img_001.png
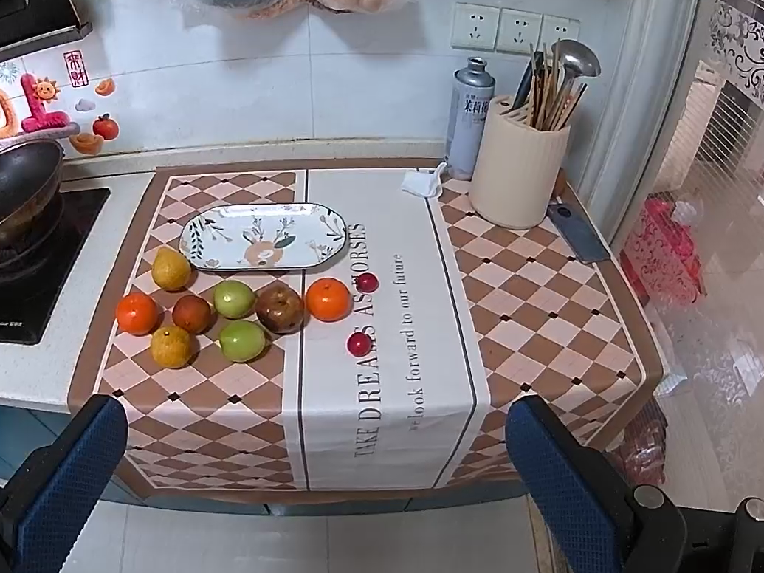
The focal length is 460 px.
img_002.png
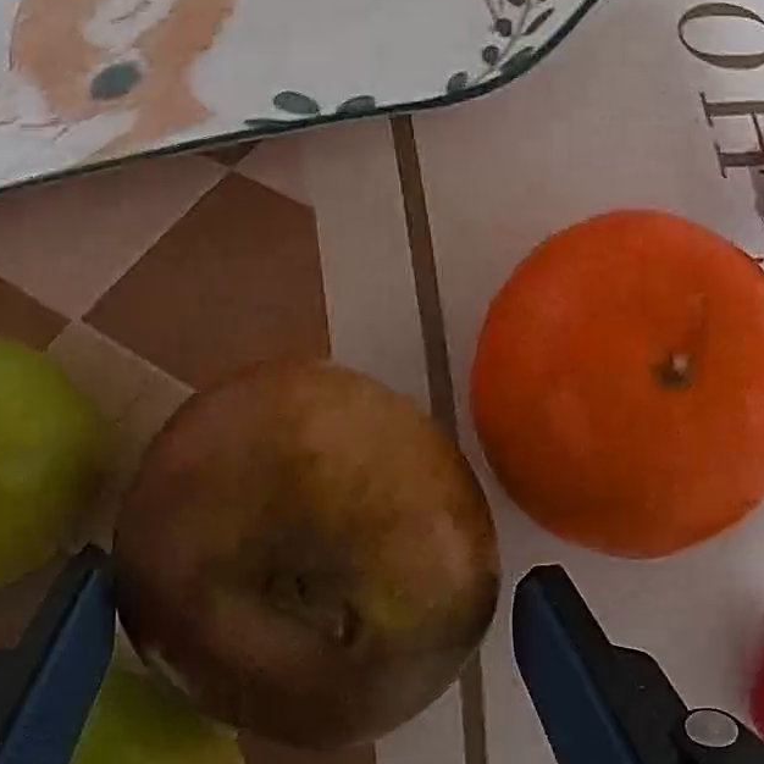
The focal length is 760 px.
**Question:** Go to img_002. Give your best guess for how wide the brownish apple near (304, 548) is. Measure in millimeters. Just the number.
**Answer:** 58

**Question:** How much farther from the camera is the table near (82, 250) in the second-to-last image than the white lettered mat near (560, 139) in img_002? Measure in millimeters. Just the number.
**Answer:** 615

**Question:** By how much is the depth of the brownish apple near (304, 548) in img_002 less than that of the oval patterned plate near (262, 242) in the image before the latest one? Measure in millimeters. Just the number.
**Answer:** 660

